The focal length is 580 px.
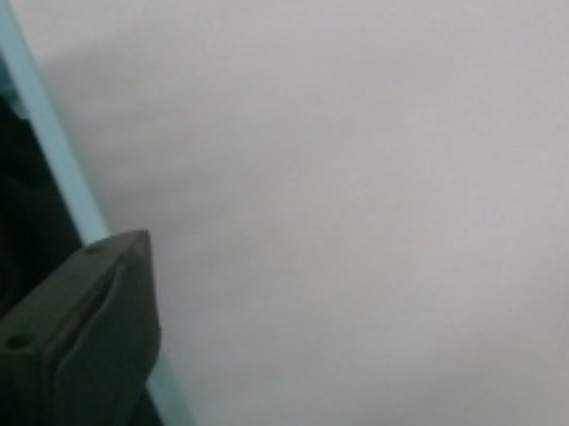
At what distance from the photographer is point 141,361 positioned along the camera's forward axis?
91 mm

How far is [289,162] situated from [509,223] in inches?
3.53

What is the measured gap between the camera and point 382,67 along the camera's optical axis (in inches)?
9.27

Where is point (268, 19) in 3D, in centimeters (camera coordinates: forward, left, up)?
(23.7, 0.6, 7.9)

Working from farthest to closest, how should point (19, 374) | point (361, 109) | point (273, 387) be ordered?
point (361, 109), point (273, 387), point (19, 374)

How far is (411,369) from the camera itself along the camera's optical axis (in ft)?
0.672

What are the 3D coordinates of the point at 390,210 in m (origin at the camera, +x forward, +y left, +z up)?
(0.220, -0.041, 0.001)

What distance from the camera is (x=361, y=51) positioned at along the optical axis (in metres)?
0.237

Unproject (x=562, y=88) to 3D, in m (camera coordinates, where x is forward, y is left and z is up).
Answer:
(0.240, -0.119, 0.053)

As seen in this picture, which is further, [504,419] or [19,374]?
[504,419]

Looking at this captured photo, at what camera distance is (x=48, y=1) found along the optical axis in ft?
0.755

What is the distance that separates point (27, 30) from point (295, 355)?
16.0 centimetres

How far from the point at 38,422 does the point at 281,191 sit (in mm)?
158

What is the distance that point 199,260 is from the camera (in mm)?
209

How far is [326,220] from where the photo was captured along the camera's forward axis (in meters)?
0.217

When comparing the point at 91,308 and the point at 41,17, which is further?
the point at 41,17

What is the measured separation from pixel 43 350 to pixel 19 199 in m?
0.118

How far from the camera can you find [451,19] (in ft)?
0.801

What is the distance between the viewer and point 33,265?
0.554ft

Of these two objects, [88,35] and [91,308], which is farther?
[88,35]

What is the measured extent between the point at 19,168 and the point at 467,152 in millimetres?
162

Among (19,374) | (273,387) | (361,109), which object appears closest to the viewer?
(19,374)
